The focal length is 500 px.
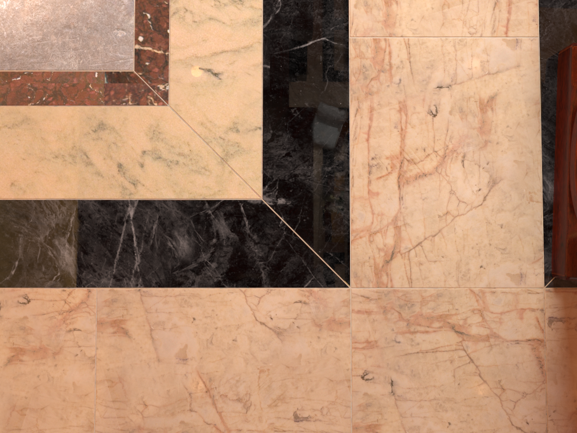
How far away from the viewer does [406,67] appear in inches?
51.7

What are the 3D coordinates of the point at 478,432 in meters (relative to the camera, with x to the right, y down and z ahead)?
(0.49, 0.60, 1.28)

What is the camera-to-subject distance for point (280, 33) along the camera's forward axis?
1.32 metres

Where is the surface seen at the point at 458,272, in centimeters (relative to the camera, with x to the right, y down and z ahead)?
(44, 20, 129)

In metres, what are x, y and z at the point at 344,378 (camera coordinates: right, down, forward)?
(0.14, 0.47, 1.28)

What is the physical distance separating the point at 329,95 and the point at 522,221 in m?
0.60

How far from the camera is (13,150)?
1305mm

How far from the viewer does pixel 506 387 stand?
1281 mm

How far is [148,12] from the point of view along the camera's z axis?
4.33 feet

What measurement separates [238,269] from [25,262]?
21.8 inches

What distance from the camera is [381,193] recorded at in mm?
1300

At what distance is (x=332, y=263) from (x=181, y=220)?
1.34ft

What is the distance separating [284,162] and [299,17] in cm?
39

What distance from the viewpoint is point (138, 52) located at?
132 centimetres

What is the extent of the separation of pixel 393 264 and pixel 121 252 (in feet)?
2.31

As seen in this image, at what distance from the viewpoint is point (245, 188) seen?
51.2 inches

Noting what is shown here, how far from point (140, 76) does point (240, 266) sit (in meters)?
0.56

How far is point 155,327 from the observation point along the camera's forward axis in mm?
1287
